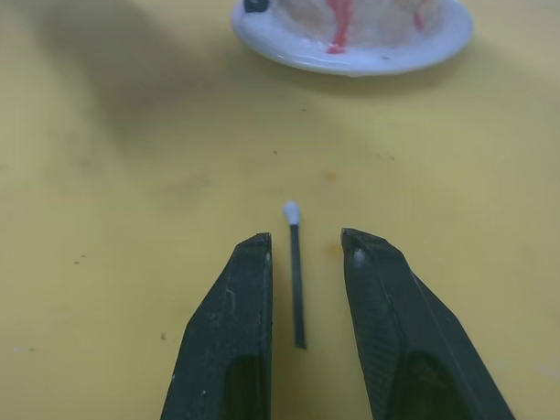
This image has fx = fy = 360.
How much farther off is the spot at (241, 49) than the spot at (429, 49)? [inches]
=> 1.4 inches.
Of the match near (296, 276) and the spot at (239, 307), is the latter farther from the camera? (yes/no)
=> No.
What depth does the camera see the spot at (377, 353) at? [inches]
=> 2.8 inches.
